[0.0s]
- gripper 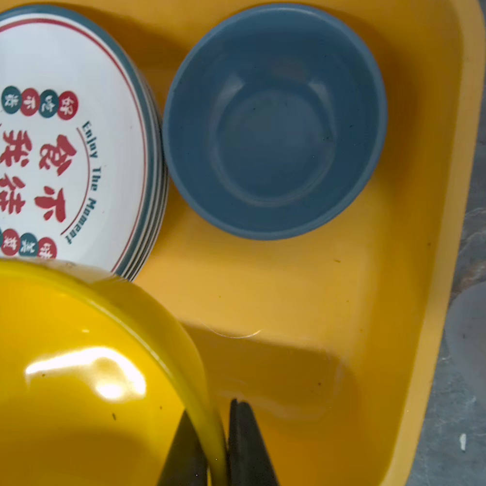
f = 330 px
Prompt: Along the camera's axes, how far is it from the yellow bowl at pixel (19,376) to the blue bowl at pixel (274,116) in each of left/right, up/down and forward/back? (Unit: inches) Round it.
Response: Right 4 inches, then up 5 inches, then forward 3 inches.

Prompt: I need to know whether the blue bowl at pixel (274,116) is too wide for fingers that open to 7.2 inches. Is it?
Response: Nope.

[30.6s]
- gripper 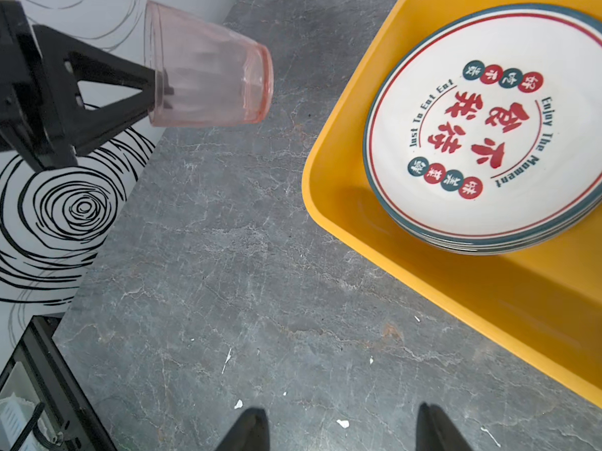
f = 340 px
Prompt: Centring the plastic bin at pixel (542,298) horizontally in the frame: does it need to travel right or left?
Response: Left.

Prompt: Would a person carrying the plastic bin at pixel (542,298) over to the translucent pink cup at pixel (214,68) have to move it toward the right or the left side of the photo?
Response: Left.

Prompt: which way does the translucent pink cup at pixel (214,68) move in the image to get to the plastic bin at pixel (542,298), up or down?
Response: Down.

